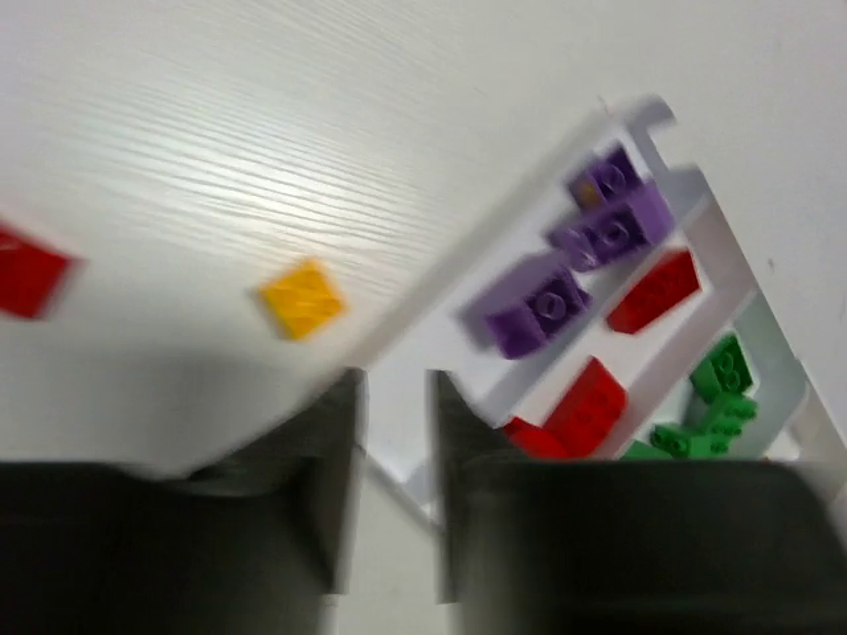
1. After a 90-degree counterclockwise rotation of the image, is the red lego at pixel x=671, y=281 positioned below or above the purple brick at pixel x=527, y=307?
above
2. Does moving the purple brick at pixel x=527, y=307 rightward, as the camera sees it, eat into the gap between it and the red lego at pixel x=671, y=281?
yes
3. To get the purple lego at pixel x=627, y=225 out of the picture by the longest sideways route, do I slide it left or right?
left
4. Taking the gripper as zero, is the yellow lego at pixel x=301, y=298's sideways error toward the camera's right or left?
left
5. If a cursor that belongs on the yellow lego at pixel x=301, y=298 sat on the purple lego at pixel x=627, y=225 instead, which way would it be off, right or left?
right
